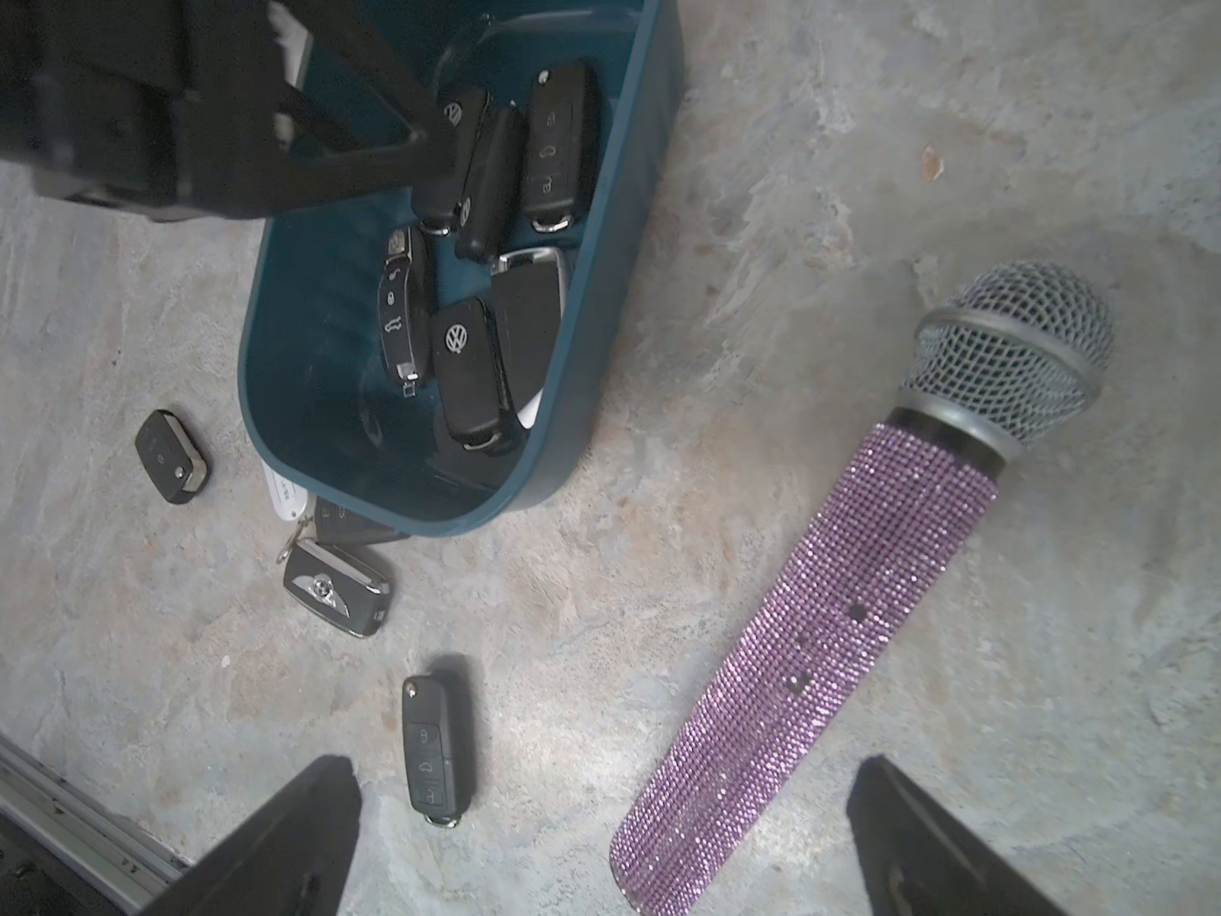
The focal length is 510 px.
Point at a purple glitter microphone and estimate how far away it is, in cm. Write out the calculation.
Pixel: (838, 619)
Endpoints: (610, 859), (1075, 276)
Apparent size = sqrt((1075 - 610)**2 + (859 - 276)**2) = 746 px
Physical size ~ 23.7 cm
Depth = focal length * physical size / apparent size = 510 * 23.7 / 746 = 16.2 cm
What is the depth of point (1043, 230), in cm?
18.0
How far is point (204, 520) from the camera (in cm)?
35.2
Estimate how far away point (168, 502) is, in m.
0.342
